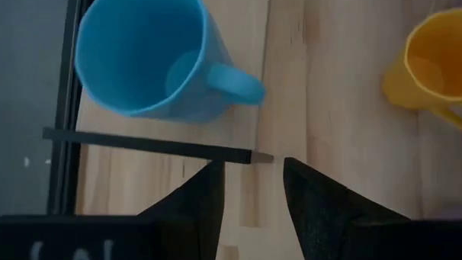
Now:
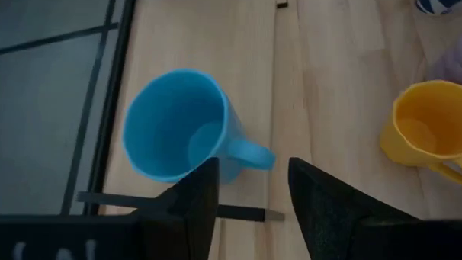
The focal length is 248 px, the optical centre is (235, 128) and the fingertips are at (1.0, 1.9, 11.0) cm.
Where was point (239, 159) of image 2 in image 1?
[223, 92]
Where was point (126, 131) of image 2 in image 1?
[79, 52]
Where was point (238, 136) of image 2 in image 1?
[221, 61]
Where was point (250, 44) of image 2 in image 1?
out of view
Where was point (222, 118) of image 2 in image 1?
[201, 37]
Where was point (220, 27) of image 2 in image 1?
out of view
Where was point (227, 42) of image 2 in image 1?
out of view
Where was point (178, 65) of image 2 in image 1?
out of view
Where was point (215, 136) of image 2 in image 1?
[193, 62]
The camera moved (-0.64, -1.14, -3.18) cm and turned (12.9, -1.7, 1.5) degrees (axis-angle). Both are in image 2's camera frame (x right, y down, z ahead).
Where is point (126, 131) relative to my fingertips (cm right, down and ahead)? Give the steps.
Same point in image 1: (79, 52)
Lens distortion: small
Without the rotation = (79, 52) rotated by (-12.9, 1.7, -1.5) degrees = (94, 115)
Shift in x = 94 - 126 = -32 px
Pixels from centre = 94 - 235 = -141 px
Depth = (focal length * move right - pixels from centre * move ahead) / shift = (248 * (-0.64) - (-141) * (-3.18)) / (-32) = (-158.72 - 448.38) / (-32) = -607.1 / (-32) = 19.0 cm
Right of the camera = (x - centre x) * depth / focal length = (126 - 235) * 19.0 / 248 = -8.4 cm
Down from the camera = (y - centre y) * depth / focal length = (131 - 128) * 19.0 / 248 = 0.2 cm
Offset = (right, down, depth) - fingertips = (-8.4, 0.2, 19.0) - (1.0, 1.9, 11.0) = (-9.4, -1.7, 8.0) cm
If I closed now, would that point be between the fingertips? no
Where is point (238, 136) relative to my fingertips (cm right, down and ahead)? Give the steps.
Same point in image 1: (221, 61)
Lens distortion: small
Without the rotation = (221, 61) rotated by (-12.9, 1.7, -1.5) degrees = (228, 119)
Shift in y = 119 - 136 = -17 px
Pixels from centre = 119 - 128 = -9 px
Depth = (focal length * move down - pixels from centre * move ahead) / shift = (248 * (-1.14) - (-9) * (-3.18)) / (-17) = (-282.72 - 28.62) / (-17) = -311.34 / (-17) = 18.3 cm
Right of the camera = (x - centre x) * depth / focal length = (238 - 235) * 18.3 / 248 = 0.2 cm
Down from the camera = (y - centre y) * depth / focal length = (136 - 128) * 18.3 / 248 = 0.6 cm
Offset = (right, down, depth) - fingertips = (0.2, 0.6, 18.3) - (1.0, 1.9, 11.0) = (-0.8, -1.3, 7.3) cm
If I closed now, would that point be between the fingertips? no
